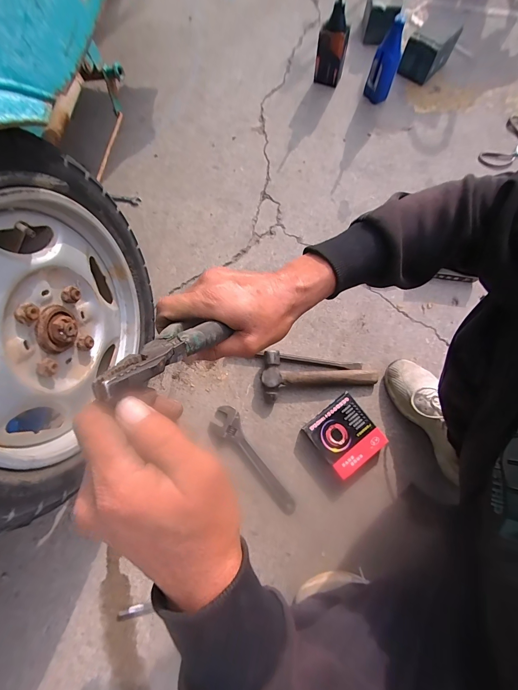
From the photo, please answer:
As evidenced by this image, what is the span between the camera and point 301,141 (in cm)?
86.6

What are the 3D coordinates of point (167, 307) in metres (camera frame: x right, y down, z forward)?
(-0.077, -0.032, 0.256)

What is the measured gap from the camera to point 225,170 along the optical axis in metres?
0.85

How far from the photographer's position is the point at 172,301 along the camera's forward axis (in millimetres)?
257

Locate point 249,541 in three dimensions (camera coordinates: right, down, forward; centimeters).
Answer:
(-1.8, 37.8, 60.0)

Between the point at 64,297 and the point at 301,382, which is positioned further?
the point at 301,382

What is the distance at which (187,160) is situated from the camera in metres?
0.88

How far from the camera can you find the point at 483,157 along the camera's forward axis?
85.7 cm

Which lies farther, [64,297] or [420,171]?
[420,171]

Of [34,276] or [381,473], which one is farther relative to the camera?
[381,473]

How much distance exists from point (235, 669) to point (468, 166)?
1134 mm

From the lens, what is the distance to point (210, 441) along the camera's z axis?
25.44 inches

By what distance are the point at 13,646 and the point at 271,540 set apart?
48.7cm

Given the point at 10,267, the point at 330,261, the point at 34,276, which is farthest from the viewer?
the point at 34,276

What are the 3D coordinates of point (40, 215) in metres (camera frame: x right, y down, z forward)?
(-0.263, -0.157, 0.361)

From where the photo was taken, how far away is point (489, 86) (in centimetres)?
95.0

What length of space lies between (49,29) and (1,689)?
38.15 inches

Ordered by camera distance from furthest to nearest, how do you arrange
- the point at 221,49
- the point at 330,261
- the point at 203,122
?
the point at 221,49 > the point at 203,122 > the point at 330,261

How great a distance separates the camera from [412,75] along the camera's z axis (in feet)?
3.21

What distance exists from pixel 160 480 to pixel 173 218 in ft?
2.59

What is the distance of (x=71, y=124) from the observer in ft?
2.63

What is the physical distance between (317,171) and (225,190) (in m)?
0.27

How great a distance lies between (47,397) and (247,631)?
1.097 ft
